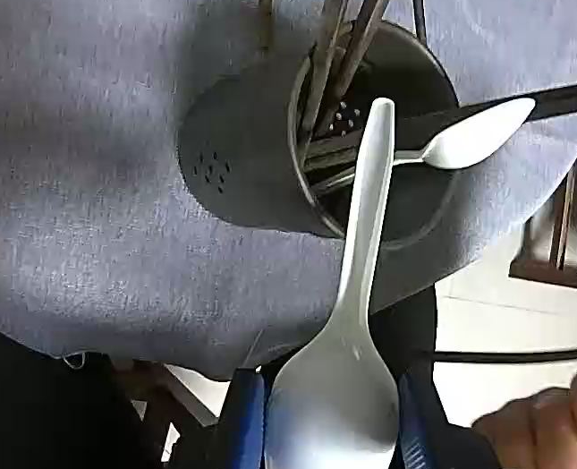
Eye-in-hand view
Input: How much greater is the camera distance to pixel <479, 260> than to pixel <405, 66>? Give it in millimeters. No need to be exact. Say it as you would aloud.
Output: one thousand two hundred twenty-eight millimetres
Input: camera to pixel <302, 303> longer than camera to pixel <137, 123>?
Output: yes
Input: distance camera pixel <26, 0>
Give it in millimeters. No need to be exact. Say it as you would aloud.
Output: one hundred ninety-nine millimetres
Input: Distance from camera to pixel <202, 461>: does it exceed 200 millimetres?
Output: no
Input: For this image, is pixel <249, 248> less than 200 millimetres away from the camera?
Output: no
